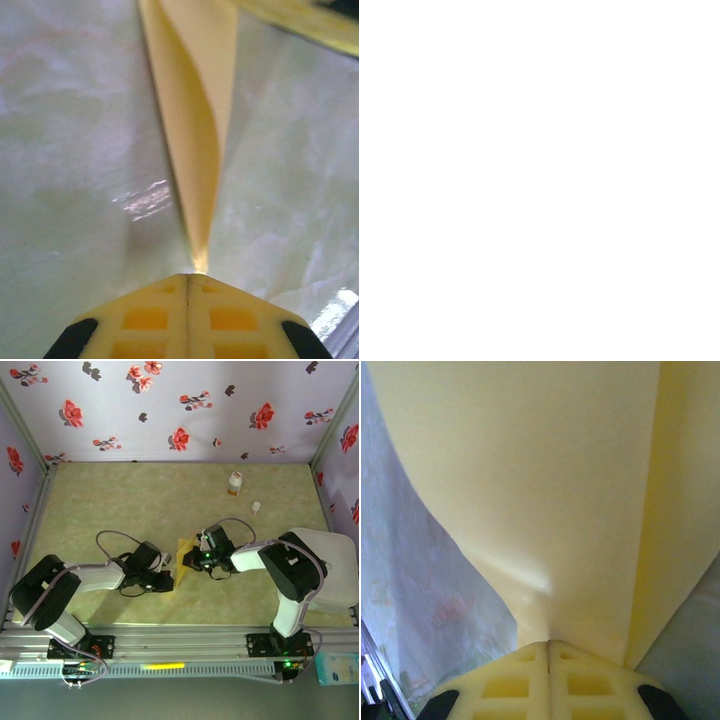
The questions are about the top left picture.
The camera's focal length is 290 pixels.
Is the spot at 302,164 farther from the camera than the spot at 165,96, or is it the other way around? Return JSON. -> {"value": "spot at 302,164"}
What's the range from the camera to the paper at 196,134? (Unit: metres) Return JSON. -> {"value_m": 0.089}
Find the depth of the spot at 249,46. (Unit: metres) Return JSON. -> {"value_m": 0.100}
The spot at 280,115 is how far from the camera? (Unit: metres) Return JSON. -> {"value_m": 0.117}
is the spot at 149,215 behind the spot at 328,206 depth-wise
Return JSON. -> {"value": false}
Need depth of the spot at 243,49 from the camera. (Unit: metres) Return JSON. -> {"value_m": 0.098}
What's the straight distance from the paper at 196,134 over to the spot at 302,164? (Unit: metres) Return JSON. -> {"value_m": 0.068}
